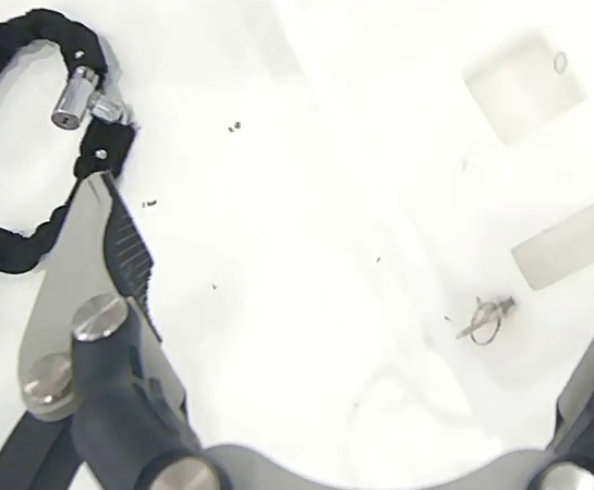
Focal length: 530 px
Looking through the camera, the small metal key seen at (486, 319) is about 0.25 m away.
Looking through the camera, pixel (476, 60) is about 0.26 m away.
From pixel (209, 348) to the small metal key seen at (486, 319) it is 0.18 m.
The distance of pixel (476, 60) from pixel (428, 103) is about 0.04 m.
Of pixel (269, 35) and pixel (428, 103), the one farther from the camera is pixel (269, 35).
